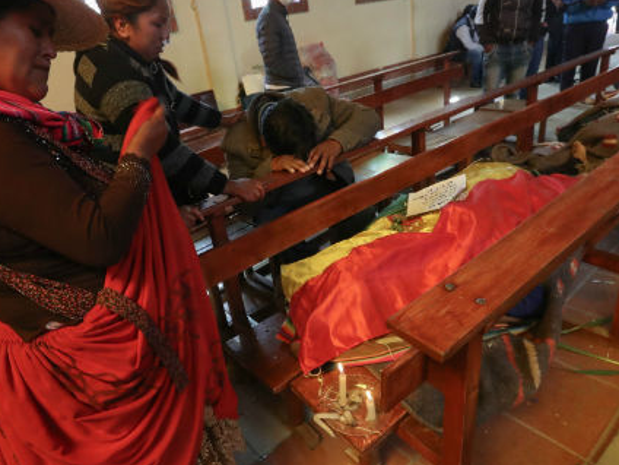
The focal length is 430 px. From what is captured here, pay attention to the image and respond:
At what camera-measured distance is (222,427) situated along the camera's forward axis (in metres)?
1.21

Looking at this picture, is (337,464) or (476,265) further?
(337,464)

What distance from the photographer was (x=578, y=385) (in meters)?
1.82

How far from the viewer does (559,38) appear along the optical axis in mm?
6467

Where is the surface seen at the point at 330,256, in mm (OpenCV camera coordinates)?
(74, 89, 1630)

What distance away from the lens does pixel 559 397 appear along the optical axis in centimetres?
177

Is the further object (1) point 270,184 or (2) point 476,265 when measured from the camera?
(1) point 270,184

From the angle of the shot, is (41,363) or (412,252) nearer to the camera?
(41,363)

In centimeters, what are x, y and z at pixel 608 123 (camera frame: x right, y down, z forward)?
(170, -63, 258)

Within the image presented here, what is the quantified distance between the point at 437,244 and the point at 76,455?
48.4 inches

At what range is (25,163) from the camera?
66cm

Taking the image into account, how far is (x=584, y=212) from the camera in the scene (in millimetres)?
1239

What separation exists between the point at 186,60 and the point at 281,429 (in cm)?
485

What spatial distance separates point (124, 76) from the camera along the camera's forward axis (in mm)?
1355

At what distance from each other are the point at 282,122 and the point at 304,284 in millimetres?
832

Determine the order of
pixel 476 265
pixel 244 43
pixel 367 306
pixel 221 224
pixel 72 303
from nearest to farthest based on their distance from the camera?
pixel 72 303 → pixel 476 265 → pixel 367 306 → pixel 221 224 → pixel 244 43

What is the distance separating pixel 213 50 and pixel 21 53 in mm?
5188

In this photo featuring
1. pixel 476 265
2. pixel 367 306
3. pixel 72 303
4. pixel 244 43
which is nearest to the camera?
pixel 72 303

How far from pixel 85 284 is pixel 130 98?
0.75 meters

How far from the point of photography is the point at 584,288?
2.34 m

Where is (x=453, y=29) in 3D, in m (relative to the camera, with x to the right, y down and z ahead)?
(2.77, -3.96, 8.44)

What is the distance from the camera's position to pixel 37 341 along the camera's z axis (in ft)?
2.81

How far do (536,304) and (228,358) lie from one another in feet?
4.06
